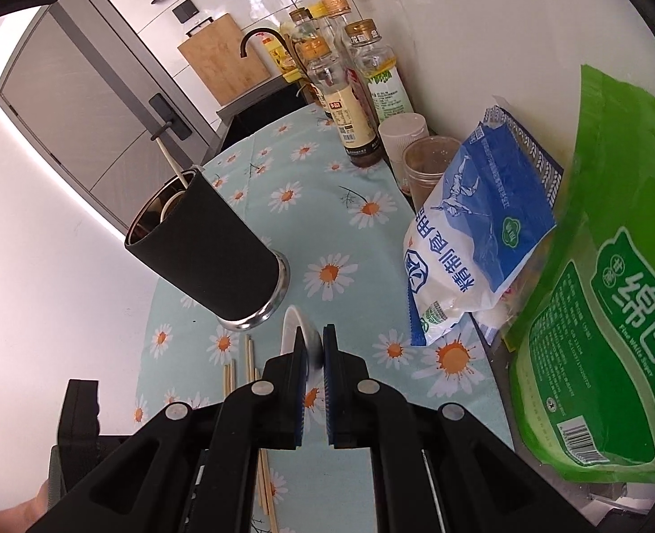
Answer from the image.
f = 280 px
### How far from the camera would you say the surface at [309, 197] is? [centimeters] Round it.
40 centimeters

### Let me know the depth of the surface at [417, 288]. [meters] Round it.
0.23 meters

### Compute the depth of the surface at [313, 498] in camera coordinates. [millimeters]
174 millimeters

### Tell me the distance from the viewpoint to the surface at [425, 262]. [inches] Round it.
9 inches

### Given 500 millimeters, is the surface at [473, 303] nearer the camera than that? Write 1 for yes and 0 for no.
1

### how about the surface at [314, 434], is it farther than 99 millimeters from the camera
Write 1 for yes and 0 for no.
1

